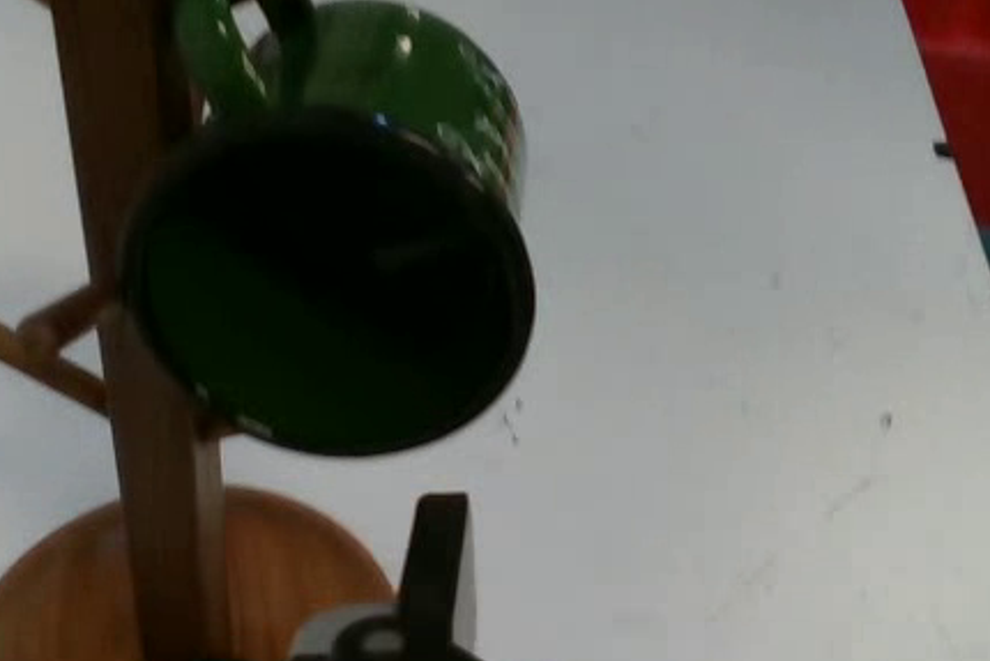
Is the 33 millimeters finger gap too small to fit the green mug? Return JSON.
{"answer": true}

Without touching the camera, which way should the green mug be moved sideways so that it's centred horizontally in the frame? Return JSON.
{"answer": "right"}

